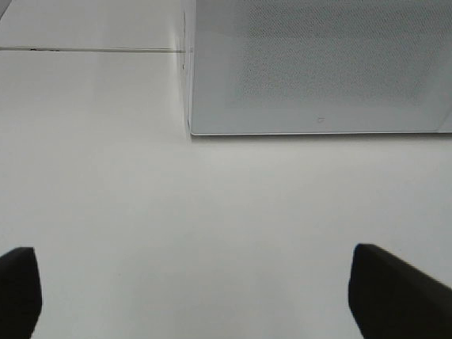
1. Up or down, and how much, to bring the fingers in line with the microwave seen at 275,66 in the wrist camera picture in mm?
It's 26 mm up.
2. Along the approach axis only, how far from the fingertips to the microwave seen at 275,66 in mm?
Approx. 360 mm.
3. side-to-side offset of the microwave seen at 275,66 from fingertips
Measure in mm.
Looks like 94 mm to the right.
